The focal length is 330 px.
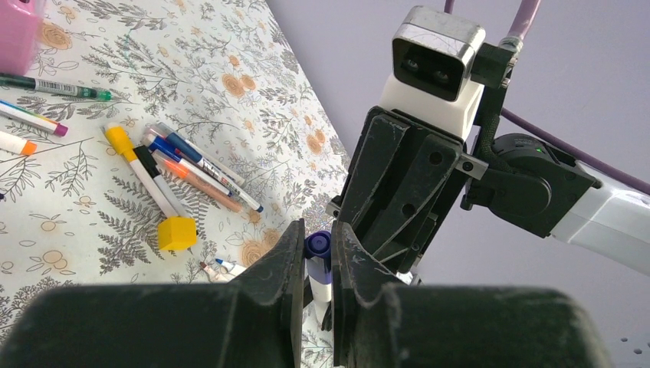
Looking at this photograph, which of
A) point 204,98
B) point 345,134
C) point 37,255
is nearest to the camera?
point 37,255

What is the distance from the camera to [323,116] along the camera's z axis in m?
0.692

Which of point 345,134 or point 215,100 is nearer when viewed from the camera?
point 215,100

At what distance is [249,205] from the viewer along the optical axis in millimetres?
423

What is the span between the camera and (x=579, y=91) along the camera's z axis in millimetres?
529

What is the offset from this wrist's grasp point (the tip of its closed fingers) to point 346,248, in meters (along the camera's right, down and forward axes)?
(0.009, 0.001, -0.044)

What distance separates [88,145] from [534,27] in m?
0.643

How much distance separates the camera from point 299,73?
687mm

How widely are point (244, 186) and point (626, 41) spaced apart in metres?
0.598

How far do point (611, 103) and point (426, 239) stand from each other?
1.683ft

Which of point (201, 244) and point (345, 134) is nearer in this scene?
point (201, 244)

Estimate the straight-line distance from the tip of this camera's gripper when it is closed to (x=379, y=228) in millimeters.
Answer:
52

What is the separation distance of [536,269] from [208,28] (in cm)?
72.4

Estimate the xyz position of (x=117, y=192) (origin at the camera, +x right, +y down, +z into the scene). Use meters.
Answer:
(-0.191, 0.005, 0.300)

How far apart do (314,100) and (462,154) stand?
53.4cm

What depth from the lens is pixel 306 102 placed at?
26.08 inches

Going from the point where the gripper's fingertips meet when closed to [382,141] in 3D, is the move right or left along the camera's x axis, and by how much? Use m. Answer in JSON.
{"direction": "right", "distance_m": 0.035}

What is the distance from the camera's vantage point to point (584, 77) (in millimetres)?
521

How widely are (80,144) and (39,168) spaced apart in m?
0.040

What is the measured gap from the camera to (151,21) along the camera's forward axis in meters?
0.418

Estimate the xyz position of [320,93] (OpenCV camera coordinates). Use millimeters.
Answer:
(-13, -208, 726)

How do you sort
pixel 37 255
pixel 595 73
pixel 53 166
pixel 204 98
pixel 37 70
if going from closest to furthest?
pixel 37 255 < pixel 53 166 < pixel 37 70 < pixel 204 98 < pixel 595 73

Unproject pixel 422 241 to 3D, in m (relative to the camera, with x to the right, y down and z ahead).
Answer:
(0.064, 0.036, 0.218)

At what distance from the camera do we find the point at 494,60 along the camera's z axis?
6.49 inches

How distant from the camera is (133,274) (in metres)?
0.282

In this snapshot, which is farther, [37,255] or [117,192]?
[117,192]

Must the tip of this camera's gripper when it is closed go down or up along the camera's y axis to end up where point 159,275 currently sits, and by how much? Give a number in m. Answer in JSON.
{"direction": "down", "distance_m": 0.062}
